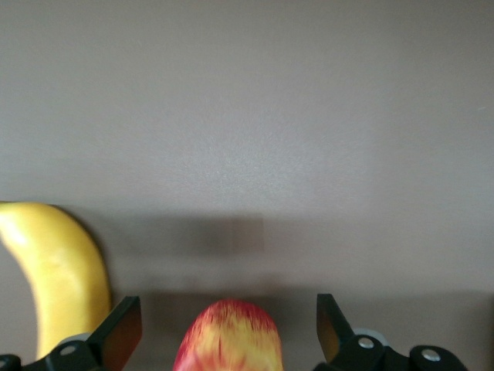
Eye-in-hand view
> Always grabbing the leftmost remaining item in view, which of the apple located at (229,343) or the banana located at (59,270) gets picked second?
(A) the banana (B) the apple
B
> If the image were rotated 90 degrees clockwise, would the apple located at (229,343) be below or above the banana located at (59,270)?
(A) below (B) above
A
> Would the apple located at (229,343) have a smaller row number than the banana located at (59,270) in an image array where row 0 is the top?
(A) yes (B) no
B
